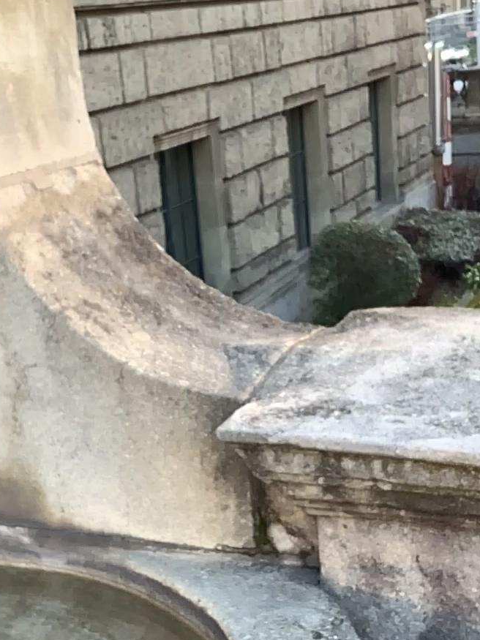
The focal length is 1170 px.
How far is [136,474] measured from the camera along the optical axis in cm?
178

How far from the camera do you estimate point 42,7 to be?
195 centimetres

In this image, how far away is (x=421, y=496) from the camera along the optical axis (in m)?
1.52

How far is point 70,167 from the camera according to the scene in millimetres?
2007

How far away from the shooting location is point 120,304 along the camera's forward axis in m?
1.88

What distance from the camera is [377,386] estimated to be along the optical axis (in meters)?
1.63

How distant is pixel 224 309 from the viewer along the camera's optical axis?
2.03 meters

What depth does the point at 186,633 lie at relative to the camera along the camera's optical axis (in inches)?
69.6

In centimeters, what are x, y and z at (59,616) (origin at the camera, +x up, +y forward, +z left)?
(-49, 192, 30)

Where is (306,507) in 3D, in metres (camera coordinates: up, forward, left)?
(-0.26, 1.63, -0.09)

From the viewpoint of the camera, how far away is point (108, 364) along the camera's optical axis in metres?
1.74

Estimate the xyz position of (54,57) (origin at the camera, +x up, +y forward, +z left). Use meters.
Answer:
(0.44, 1.99, 0.31)
